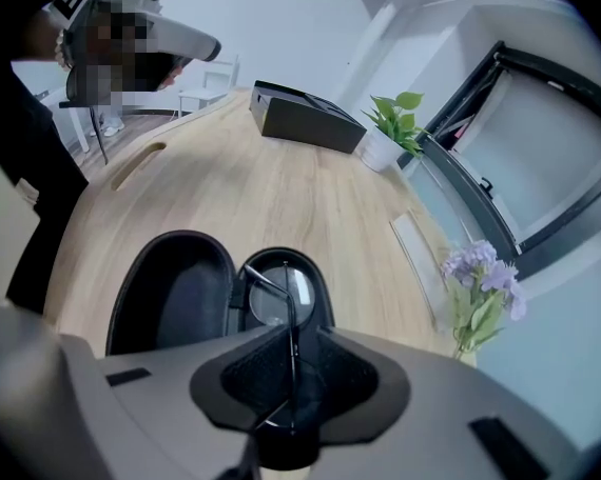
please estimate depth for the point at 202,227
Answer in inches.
Around 6.1 in.
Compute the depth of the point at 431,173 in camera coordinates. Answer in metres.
About 0.749 m from the camera.
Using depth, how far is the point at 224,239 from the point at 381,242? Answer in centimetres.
Close to 23.1 cm.
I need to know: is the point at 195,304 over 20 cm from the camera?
no
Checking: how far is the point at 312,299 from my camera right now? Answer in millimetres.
About 134 mm from the camera.
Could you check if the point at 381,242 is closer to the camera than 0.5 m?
yes
